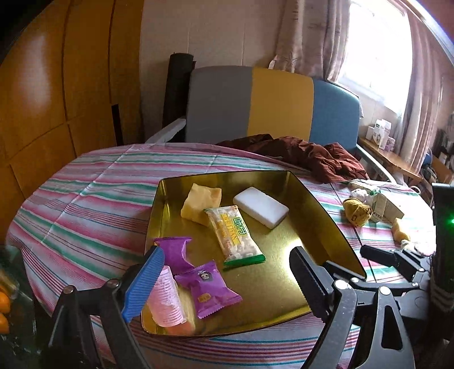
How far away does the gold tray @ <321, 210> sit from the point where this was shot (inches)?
10.6 inches.
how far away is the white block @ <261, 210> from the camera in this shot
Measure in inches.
12.1 inches.
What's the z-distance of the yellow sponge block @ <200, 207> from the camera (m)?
0.295 metres.
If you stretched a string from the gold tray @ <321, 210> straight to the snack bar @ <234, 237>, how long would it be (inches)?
6.2 inches.
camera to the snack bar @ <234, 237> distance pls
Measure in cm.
24.8 centimetres.
